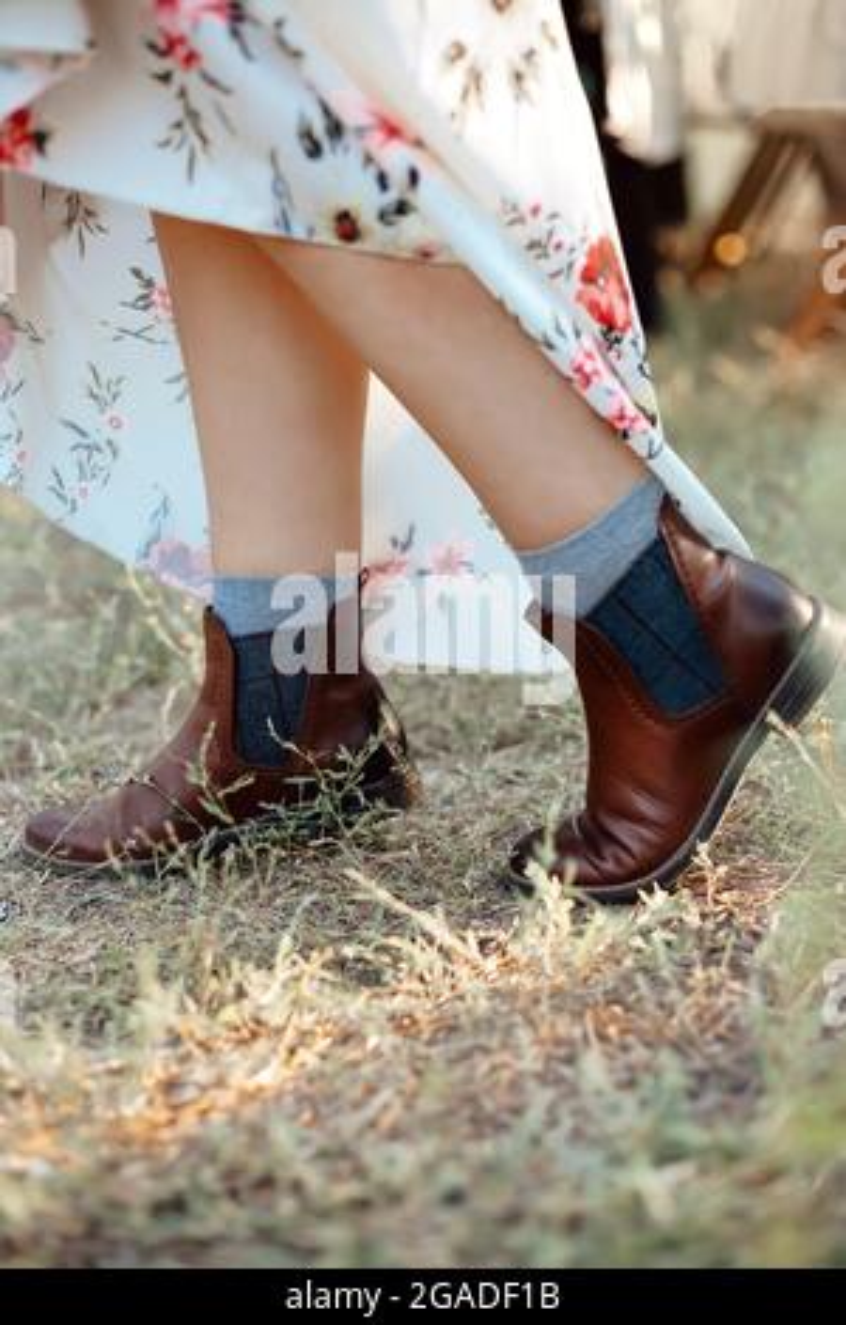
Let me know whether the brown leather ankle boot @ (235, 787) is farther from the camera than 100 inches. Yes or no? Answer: No.
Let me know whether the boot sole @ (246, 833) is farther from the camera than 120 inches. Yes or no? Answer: No.
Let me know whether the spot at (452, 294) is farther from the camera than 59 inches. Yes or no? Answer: Yes.
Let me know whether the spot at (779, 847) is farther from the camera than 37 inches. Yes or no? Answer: Yes.
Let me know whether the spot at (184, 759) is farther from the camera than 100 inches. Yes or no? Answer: No.
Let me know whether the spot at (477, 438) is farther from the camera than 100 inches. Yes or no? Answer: No.
